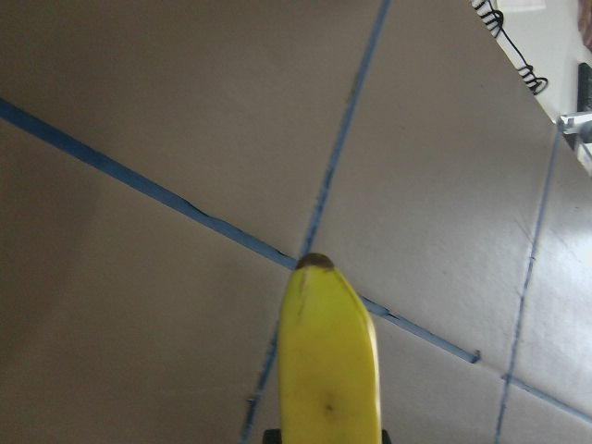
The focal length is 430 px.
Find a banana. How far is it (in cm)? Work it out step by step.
Position in the image: (327, 358)
Opposite edges: (278, 351), (375, 347)
Span in the image = √((375 − 278)² + (351 − 347)²) = 97 px
Actual span ≈ 3.3 cm
Depth = focal length × actual span ÷ span in the image = 430 × 3.3 ÷ 97 = 14.6 cm
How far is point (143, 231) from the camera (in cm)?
29.7
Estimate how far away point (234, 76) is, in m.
0.340
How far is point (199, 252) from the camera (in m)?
0.323
